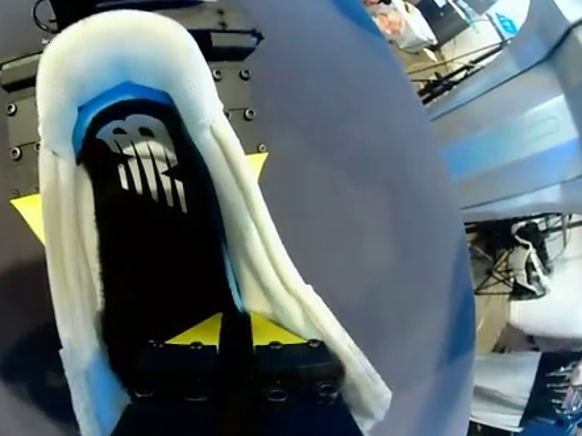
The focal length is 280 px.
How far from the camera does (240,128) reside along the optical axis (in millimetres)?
116

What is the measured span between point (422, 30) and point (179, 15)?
2.25 meters

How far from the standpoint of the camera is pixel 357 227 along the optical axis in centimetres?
21.5

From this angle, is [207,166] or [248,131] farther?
[248,131]

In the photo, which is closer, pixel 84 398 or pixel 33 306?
pixel 84 398

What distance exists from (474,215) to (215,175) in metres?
0.74

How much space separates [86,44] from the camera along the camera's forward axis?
38mm

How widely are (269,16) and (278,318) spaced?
0.842 ft

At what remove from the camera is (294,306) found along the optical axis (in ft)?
0.31

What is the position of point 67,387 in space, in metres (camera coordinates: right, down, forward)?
(-0.127, 0.108, 0.104)

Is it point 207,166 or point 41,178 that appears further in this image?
point 207,166

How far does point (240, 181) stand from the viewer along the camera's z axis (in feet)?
0.27

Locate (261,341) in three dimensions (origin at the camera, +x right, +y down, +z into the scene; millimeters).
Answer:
(-8, 41, 85)

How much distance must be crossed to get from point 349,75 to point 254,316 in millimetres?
239

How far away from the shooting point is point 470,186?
544 mm

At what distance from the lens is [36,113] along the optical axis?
0.07 m

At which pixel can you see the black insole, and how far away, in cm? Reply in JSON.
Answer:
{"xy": [154, 241], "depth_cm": 11.3}

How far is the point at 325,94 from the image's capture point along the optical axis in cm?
22.5
